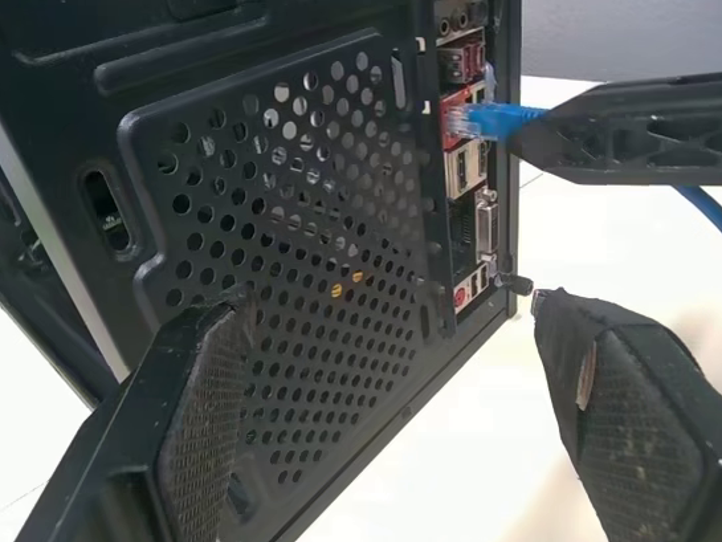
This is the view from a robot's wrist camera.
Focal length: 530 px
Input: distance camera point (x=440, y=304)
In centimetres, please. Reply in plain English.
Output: Somewhere near 22.5 cm.
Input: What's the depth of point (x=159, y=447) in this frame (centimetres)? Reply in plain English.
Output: It's about 6.0 cm away.
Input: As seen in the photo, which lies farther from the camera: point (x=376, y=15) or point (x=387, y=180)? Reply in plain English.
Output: Probably point (x=387, y=180).
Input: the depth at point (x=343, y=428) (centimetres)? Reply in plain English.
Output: Somewhere near 19.5 cm.
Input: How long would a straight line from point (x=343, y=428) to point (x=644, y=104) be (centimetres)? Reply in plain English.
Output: About 14.5 cm apart.
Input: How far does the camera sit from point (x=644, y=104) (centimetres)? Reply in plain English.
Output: That's 14.3 cm.
